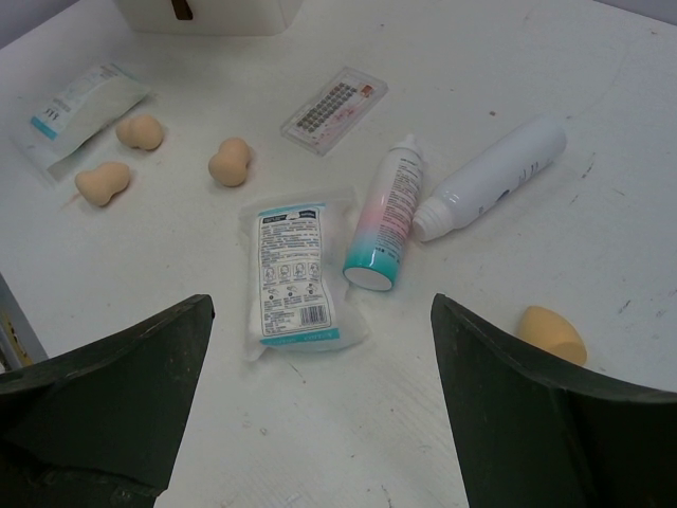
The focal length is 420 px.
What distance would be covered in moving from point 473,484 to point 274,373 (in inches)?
9.94

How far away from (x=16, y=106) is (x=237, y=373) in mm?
546

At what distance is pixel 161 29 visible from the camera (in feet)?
2.000

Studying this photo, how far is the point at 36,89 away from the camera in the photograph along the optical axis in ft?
1.962

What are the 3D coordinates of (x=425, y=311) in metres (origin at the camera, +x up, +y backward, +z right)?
(-0.043, -0.344, 0.072)

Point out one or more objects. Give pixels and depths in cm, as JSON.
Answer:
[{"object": "sachet", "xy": [291, 270], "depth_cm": 33.3}]

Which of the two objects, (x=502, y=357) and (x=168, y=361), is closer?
(x=502, y=357)

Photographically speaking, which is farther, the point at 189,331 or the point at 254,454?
the point at 254,454

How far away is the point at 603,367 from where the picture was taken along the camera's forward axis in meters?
0.302

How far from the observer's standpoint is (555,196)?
0.375 meters

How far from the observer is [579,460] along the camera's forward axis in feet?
0.200

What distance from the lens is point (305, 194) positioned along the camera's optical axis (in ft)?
1.370

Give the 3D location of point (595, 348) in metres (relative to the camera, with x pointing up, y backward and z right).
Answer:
(-0.067, -0.308, 0.192)

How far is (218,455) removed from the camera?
317mm

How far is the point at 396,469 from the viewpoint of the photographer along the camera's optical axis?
0.293m

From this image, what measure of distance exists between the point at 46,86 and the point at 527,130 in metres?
0.653

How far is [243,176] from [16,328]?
0.274 meters

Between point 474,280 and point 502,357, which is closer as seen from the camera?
point 502,357
